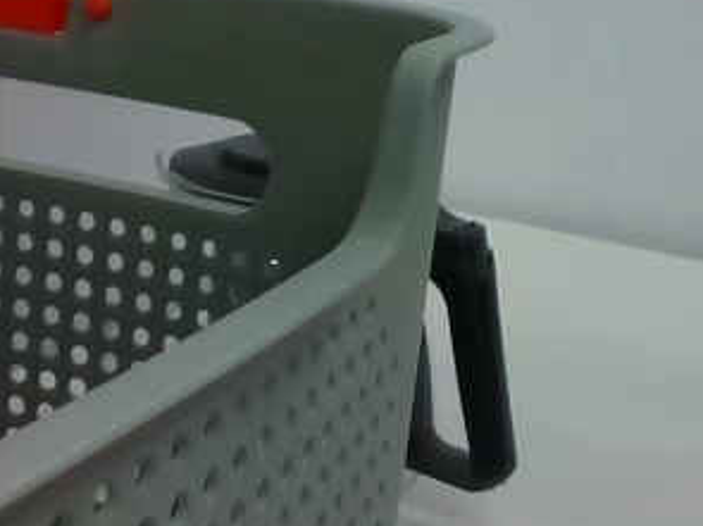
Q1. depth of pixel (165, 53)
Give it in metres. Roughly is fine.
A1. The depth is 0.39 m.

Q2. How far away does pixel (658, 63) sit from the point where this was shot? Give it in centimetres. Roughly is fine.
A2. Looks like 85 cm.

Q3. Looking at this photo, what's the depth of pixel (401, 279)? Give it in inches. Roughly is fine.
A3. Looks like 13 in.

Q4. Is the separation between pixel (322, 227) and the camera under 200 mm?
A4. No

